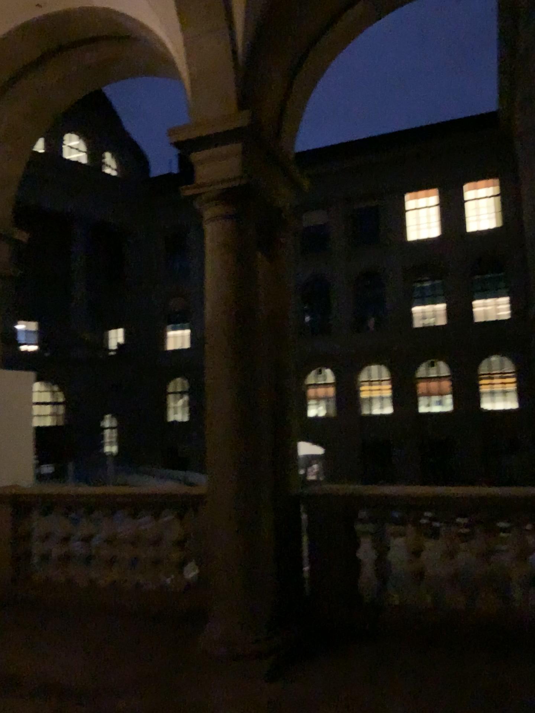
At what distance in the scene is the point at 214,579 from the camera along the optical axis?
398cm

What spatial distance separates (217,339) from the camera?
390 centimetres

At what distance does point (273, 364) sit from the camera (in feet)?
14.6

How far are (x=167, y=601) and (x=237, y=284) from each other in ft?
9.15

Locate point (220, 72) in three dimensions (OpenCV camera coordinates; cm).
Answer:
(-31, -187, 402)

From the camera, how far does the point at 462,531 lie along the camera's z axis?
158 inches

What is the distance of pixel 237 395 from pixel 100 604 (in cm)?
247

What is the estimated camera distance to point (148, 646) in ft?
13.3

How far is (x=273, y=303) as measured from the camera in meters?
4.50

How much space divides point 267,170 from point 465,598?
3285mm

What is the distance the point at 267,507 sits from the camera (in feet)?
13.7

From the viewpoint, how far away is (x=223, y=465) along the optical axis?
3.82 metres

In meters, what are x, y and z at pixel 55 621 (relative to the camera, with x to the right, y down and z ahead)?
(-1.63, 2.11, 4.62)

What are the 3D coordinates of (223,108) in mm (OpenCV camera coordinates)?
(-296, -1635, 4059)

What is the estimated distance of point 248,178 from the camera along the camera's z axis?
409 centimetres
